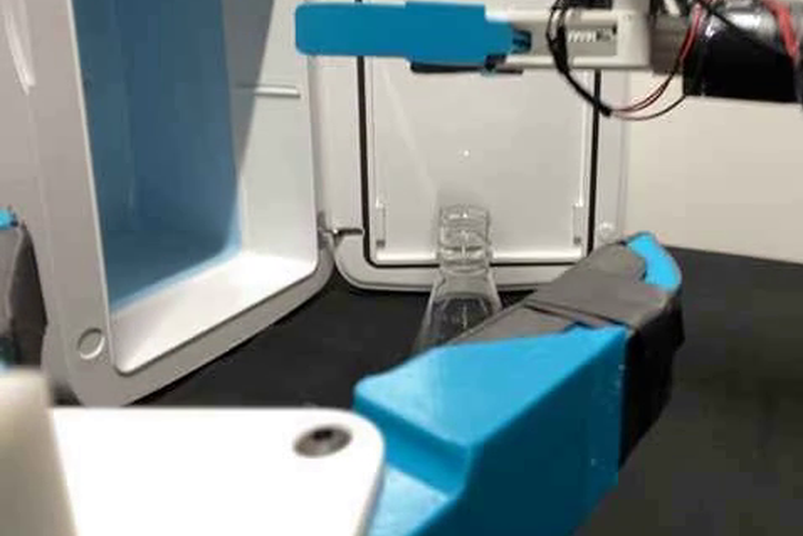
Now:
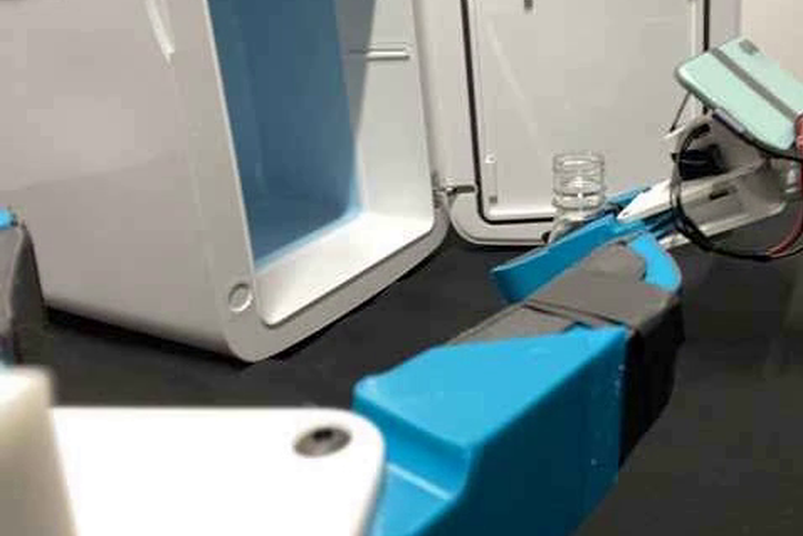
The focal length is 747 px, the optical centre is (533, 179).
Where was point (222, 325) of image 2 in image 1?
[68, 374]
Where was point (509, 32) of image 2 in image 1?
[405, 78]
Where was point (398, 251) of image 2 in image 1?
[279, 292]
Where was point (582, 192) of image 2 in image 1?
[465, 246]
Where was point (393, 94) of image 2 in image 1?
[282, 132]
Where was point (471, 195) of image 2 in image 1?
[358, 238]
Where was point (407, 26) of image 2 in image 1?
[299, 64]
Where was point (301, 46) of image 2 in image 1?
[185, 76]
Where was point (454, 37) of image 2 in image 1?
[348, 79]
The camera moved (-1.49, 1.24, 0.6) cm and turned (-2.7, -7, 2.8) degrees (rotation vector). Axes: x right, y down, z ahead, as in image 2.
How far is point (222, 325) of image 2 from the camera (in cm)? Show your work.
In image 1: (68, 374)
Lens distortion: too large to triangulate
Estimated depth: about 47.4 cm
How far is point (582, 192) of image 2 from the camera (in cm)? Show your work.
In image 1: (465, 246)
Lens distortion: small
With the camera's turn undone = (465, 246) rotated by (2.7, 7, -2.8) degrees = (559, 211)
Disparity in x = 559 - 582 = -23 px
Pixels from centre = 559 - 533 = 26 px
Depth = (focal length * move right - pixels from centre * move ahead) / disparity = (747 * (-1.49) - 26 * 0.6) / (-23) = (-1113.03 - 15.6) / (-23) = -1128.63 / (-23) = 49.1 cm
